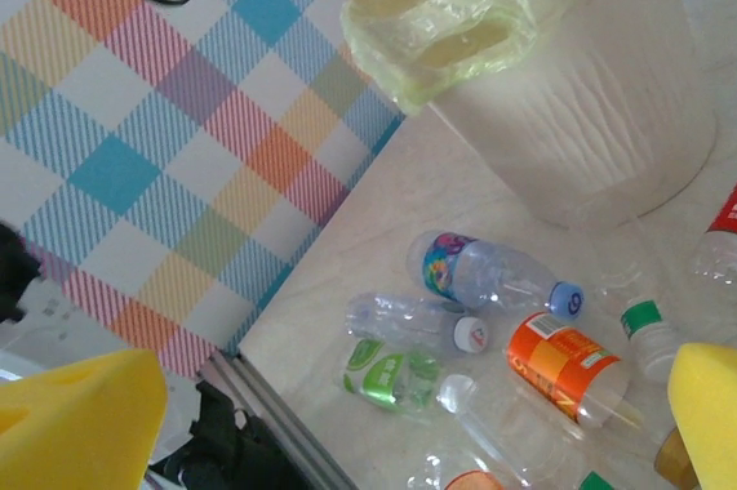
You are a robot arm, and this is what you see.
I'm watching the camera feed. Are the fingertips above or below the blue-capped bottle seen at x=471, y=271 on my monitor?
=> In the frame, the fingertips are below the blue-capped bottle seen at x=471, y=271.
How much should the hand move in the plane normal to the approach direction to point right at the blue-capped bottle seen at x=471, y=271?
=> Move the gripper 6.0 cm to the right and 22.5 cm down.
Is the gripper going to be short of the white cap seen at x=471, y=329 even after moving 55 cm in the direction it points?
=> No.
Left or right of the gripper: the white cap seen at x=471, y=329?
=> Right, as far as I can tell.
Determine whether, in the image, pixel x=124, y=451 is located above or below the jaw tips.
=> Pixel x=124, y=451 appears below the jaw tips in the image.
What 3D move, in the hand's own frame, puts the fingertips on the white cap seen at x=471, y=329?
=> In the end effector's own frame, reaching the white cap seen at x=471, y=329 takes a move of 5.8 cm to the right, 26.4 cm down and 30.1 cm forward.
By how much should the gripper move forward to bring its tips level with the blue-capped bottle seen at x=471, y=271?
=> I'd say 33.9 cm.
